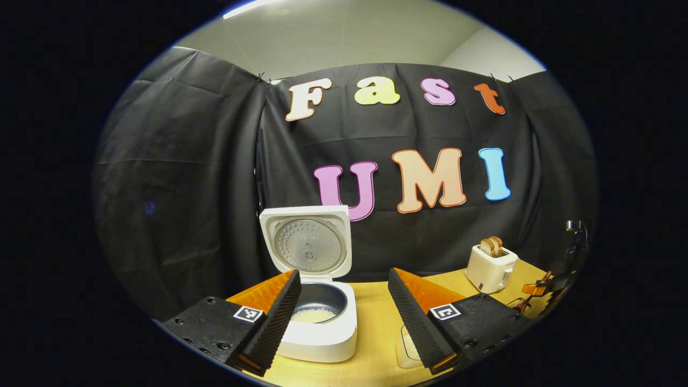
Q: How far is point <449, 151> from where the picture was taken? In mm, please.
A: 681 millimetres
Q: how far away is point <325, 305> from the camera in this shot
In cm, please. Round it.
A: 42 centimetres
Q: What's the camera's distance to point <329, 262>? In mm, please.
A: 432 millimetres
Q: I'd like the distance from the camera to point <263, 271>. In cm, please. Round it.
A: 75 centimetres
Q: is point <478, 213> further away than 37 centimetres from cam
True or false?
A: true
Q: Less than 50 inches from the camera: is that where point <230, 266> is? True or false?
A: true
